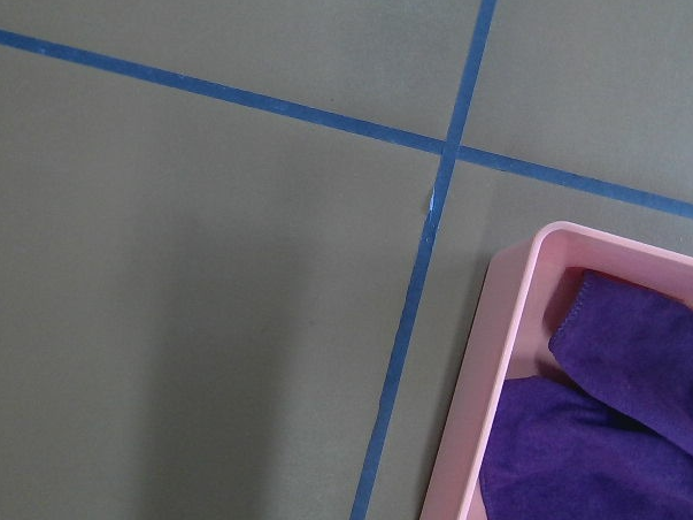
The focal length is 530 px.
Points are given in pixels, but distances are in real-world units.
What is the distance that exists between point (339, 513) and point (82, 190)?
28.2 centimetres

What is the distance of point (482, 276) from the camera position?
1.200 ft

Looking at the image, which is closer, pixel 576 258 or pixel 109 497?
pixel 576 258

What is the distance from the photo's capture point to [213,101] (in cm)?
36.4

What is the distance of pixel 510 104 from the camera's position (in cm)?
36.7

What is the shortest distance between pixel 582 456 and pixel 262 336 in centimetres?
22.5

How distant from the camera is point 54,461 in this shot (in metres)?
0.362

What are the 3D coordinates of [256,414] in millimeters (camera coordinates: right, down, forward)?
(-61, 106, 363)

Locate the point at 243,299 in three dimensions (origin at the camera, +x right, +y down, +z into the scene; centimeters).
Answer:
(-7.1, 2.7, 36.4)

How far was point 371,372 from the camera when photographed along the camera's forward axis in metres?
0.365

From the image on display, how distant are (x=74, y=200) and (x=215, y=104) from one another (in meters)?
0.117

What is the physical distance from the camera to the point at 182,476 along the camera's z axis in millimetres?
362

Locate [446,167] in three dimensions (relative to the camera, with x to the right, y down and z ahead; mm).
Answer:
(69, -64, 366)

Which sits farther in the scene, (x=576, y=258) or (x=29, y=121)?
(x=29, y=121)

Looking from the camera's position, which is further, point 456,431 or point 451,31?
point 451,31

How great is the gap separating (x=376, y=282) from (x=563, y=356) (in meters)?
0.129

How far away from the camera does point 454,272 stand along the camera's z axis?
0.365m

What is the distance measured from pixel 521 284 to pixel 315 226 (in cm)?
15.0

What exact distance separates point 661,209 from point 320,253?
0.781 feet

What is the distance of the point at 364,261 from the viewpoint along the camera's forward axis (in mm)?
365

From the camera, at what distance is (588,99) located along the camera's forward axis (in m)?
0.367
